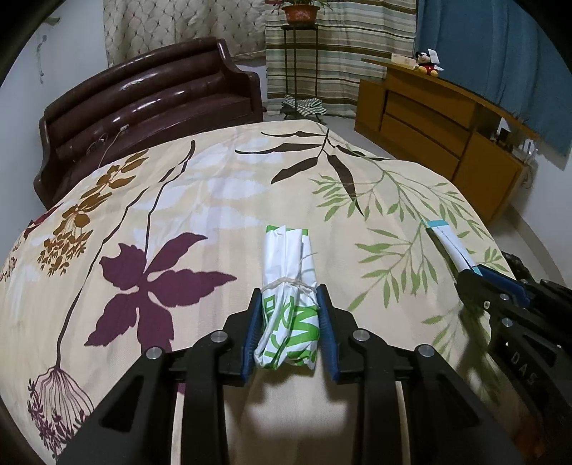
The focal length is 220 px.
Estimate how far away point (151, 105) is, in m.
1.266
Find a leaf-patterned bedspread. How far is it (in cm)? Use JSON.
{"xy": [147, 255], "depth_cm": 15.1}
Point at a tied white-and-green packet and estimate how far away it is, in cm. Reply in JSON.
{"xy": [290, 334], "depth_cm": 9.4}
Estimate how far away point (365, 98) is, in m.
1.363
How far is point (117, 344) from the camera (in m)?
0.103
